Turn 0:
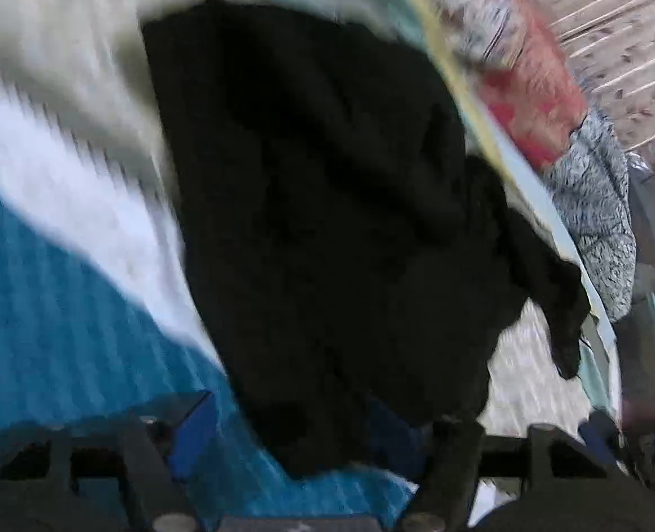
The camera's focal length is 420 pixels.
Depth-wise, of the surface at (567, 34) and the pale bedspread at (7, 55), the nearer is the pale bedspread at (7, 55).
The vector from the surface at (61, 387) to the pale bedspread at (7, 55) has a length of six inches.
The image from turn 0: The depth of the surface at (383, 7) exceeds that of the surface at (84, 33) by thirteen inches.
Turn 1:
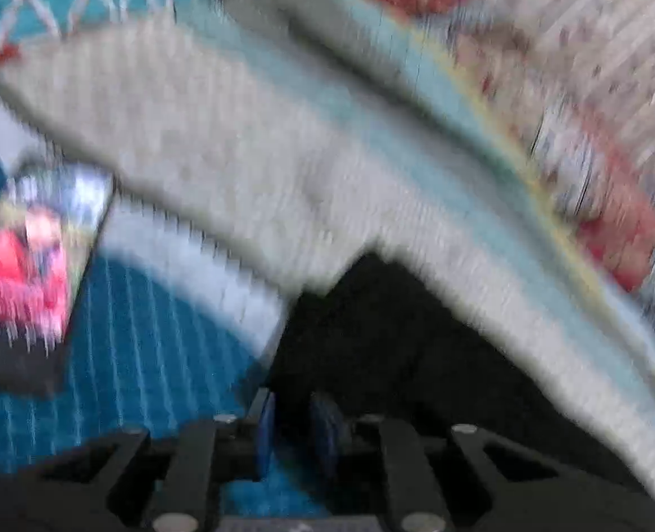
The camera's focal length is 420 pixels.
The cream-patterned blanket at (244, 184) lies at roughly twelve inches from the camera.
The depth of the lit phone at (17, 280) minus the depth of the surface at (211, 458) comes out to four inches.
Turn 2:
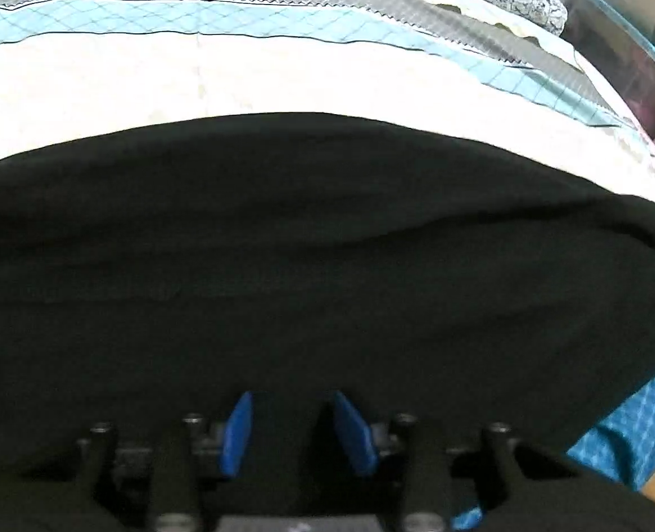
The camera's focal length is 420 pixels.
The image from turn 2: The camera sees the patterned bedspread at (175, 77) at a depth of eleven inches.
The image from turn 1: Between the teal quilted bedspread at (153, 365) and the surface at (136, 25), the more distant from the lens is the surface at (136, 25).
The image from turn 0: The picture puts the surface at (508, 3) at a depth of twenty-two inches.
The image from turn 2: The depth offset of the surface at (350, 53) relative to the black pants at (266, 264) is seven inches.
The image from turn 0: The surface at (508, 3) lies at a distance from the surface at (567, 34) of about twenty-nine inches.
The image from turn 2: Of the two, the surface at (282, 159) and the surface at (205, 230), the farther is the surface at (282, 159).
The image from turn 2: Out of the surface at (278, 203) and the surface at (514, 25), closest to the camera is the surface at (278, 203).
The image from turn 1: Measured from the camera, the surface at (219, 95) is fifteen inches away.
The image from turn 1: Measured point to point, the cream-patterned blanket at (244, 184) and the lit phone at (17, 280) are seven inches apart.
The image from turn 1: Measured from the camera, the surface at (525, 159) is twenty-five inches away.
